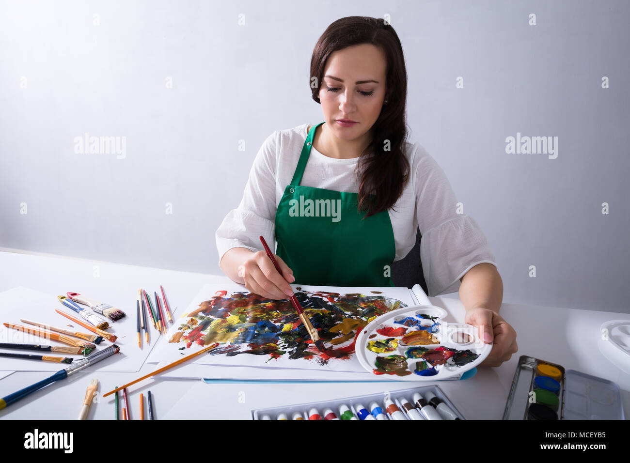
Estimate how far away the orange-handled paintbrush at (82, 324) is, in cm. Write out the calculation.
Edges: (55, 309), (116, 340)
Physical size across the view ~ 12.1 cm
Size in pixels = sqrt((116 - 55)**2 + (340 - 309)**2) = 68 px
Focal length ~ 400 px
Depth = focal length * physical size / size in pixels = 400 * 12.1 / 68 = 71.2 cm
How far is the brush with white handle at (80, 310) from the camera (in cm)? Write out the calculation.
Edges: (58, 295), (108, 328)
Physical size across the view ~ 11.0 cm
Size in pixels = sqrt((108 - 58)**2 + (328 - 295)**2) = 60 px
Depth = focal length * physical size / size in pixels = 400 * 11.0 / 60 = 73.3 cm
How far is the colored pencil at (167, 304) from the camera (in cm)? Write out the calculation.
Edges: (162, 286), (171, 324)
Physical size across the view ~ 7.9 cm
Size in pixels = sqrt((171 - 162)**2 + (324 - 286)**2) = 39 px
Depth = focal length * physical size / size in pixels = 400 * 7.9 / 39 = 81.0 cm
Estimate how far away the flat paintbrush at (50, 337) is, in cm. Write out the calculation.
Edges: (5, 323), (95, 348)
Physical size across the view ~ 15.9 cm
Size in pixels = sqrt((95 - 5)**2 + (348 - 323)**2) = 93 px
Depth = focal length * physical size / size in pixels = 400 * 15.9 / 93 = 68.4 cm
